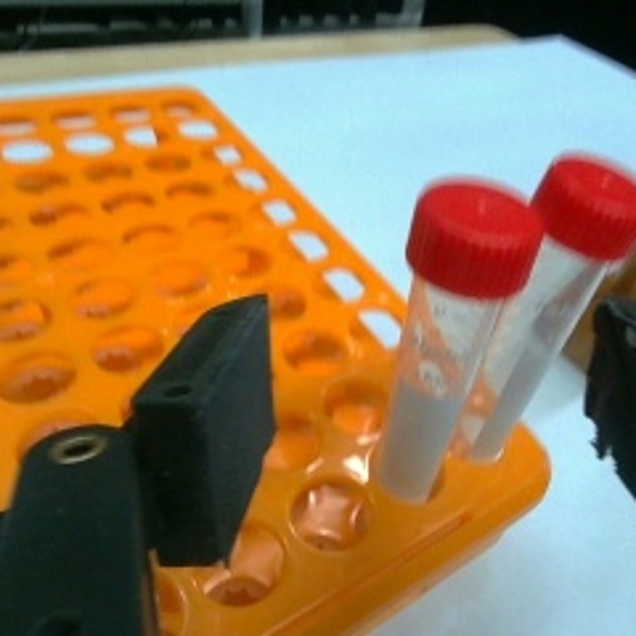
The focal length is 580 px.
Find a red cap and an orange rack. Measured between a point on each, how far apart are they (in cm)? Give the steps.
Red cap: at (475, 239), depth: about 8.3 cm
Orange rack: at (104, 215), depth: about 19.2 cm
Gap across the image: about 10.8 cm
Depth gap = 19.2 - 8.3 = 10.9 cm
Straight-line distance = sqrt(gap across the image^2 + depth gap^2) = sqrt(10.8^2 + 10.9^2) = 15.3 cm
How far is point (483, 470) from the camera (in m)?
0.144
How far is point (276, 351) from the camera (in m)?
0.165
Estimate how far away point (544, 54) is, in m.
0.583
